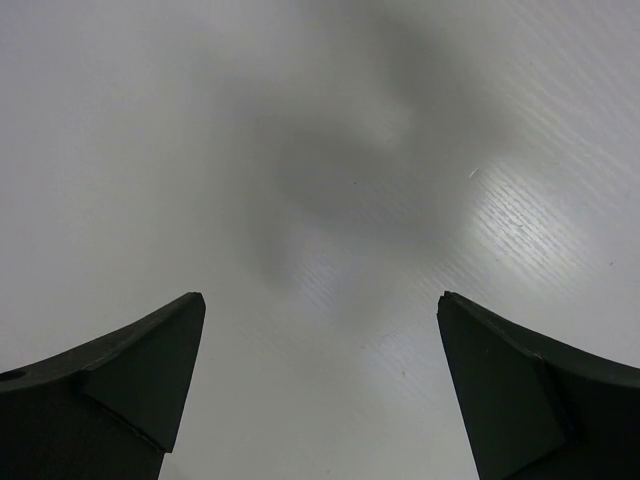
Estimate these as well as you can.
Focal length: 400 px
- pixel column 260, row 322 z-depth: 26.4 cm
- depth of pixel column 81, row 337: 30.7 cm
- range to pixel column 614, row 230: 19.7 cm
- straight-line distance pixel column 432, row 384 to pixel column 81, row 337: 26.8 cm
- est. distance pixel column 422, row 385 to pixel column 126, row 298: 21.6 cm
